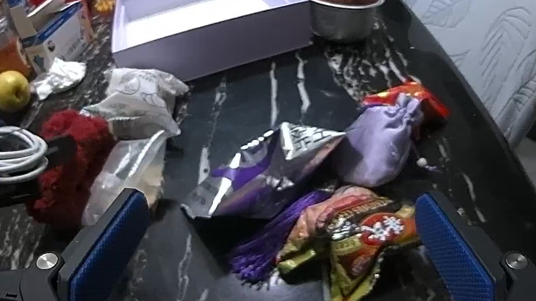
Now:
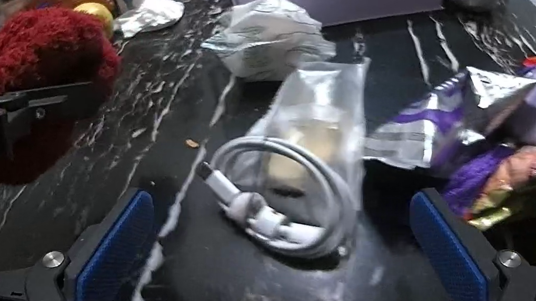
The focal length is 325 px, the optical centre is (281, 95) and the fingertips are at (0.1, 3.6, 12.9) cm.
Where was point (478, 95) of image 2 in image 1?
[286, 149]
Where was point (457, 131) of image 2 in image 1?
[263, 182]
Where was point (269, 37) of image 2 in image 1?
[130, 113]
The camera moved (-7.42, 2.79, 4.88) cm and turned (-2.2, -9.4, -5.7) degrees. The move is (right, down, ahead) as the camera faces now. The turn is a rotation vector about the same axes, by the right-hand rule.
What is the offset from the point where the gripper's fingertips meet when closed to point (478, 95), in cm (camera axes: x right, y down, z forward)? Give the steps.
In image 1: (286, 149)
Lens distortion: too large to triangulate
Estimated depth ≈ 15.5 cm
Right of the camera ≈ 10.8 cm
Down from the camera ≈ 0.0 cm
From the fingertips = (right, down, depth) − fingertips = (10.8, 0.0, 15.5) − (0.1, 3.6, 12.9) = (10.7, -3.6, 2.6) cm
Between the fingers? no
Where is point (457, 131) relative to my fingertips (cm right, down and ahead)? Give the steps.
In image 1: (263, 182)
Lens distortion: too large to triangulate
Estimated depth ≈ 14.6 cm
Right of the camera ≈ 8.8 cm
Down from the camera ≈ 1.8 cm
From the fingertips = (right, down, depth) − fingertips = (8.8, 1.8, 14.6) − (0.1, 3.6, 12.9) = (8.7, -1.8, 1.7) cm
Between the fingers? no
